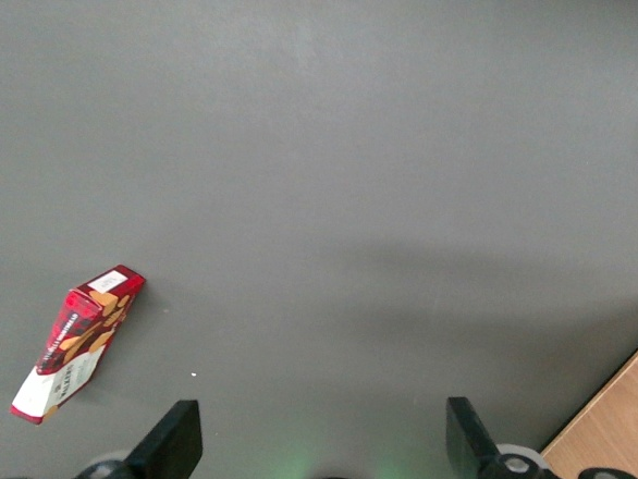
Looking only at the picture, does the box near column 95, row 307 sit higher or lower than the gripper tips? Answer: The box near column 95, row 307 is higher in the picture.
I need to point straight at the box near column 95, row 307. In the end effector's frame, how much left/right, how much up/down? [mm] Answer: It's 291 millimeters to the left and 51 millimeters down.
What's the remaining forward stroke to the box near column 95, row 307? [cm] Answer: 33.3 centimeters from the fingertips.
